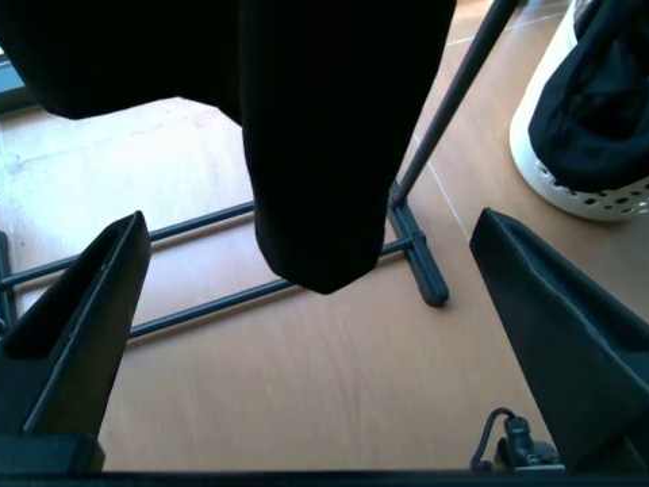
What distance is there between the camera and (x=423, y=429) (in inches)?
31.37

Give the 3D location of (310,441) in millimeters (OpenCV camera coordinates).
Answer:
(-27, 350, 775)

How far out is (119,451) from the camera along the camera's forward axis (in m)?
0.753

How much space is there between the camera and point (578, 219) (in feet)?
3.333

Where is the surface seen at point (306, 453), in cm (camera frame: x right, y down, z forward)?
(-3.4, 36.9, 76.7)

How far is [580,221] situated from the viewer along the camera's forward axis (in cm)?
101.7

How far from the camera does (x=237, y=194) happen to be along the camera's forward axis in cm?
98.4

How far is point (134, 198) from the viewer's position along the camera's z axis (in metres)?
0.951

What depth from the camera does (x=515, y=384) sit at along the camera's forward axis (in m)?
0.844

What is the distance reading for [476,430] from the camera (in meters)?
0.809

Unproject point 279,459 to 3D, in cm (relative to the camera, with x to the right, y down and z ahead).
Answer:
(-8.1, 38.0, 76.7)

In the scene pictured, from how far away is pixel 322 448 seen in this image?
77.2 cm
